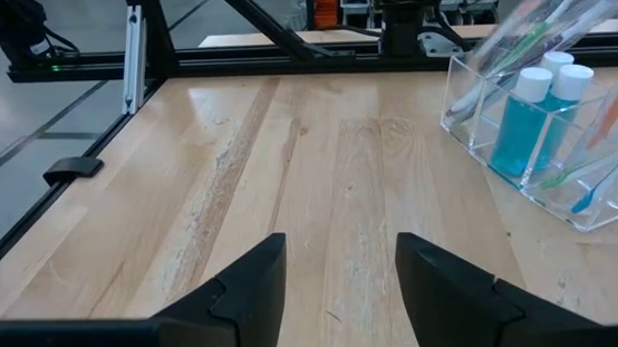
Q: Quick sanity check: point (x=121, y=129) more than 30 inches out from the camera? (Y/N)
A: N
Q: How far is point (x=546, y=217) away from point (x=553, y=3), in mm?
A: 174 millimeters
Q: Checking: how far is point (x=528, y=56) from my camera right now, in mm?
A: 315 millimeters
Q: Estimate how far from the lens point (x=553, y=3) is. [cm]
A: 29.6 centimeters
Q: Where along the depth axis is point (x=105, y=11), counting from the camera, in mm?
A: 3606 millimeters
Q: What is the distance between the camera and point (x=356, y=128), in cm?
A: 41.4 centimeters
